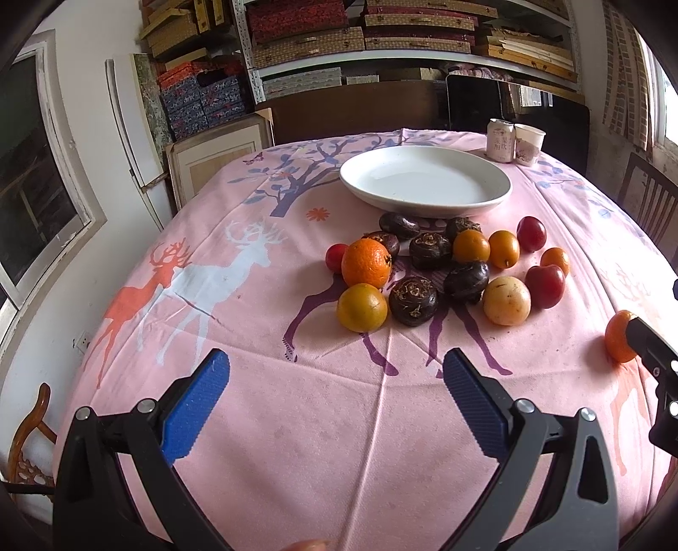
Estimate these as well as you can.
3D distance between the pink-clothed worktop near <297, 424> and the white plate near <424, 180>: 374 millimetres
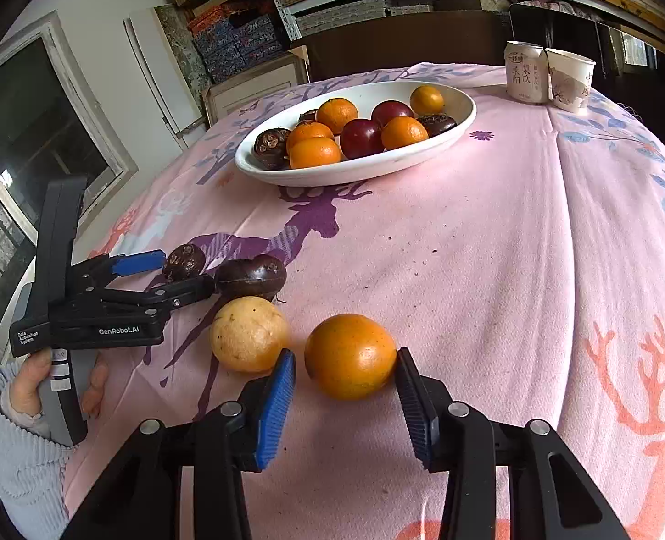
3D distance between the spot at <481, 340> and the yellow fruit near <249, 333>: 109 millimetres
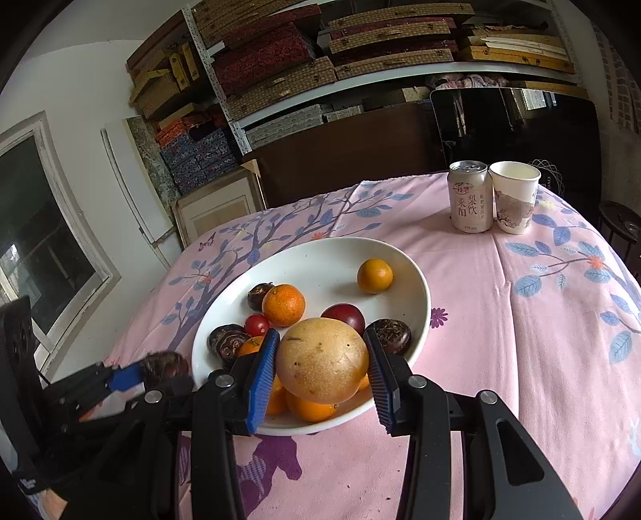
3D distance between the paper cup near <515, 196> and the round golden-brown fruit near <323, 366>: 297 millimetres
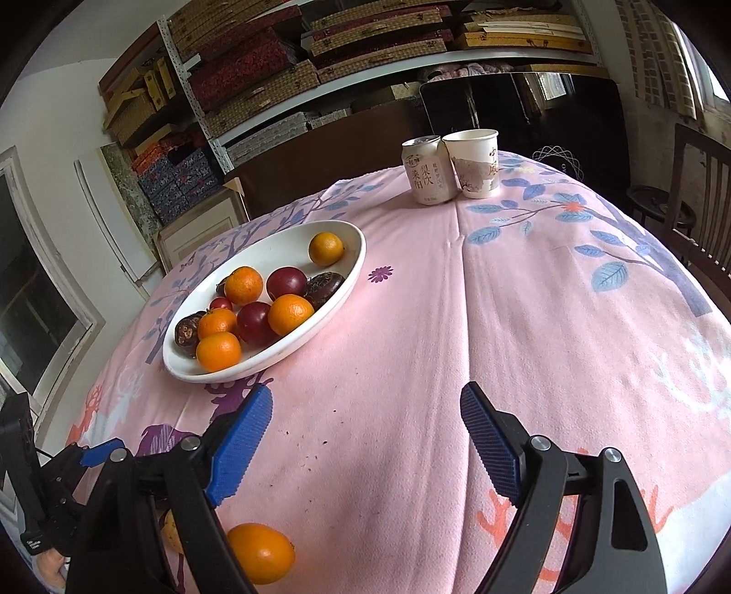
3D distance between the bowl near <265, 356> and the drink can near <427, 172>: 292 millimetres
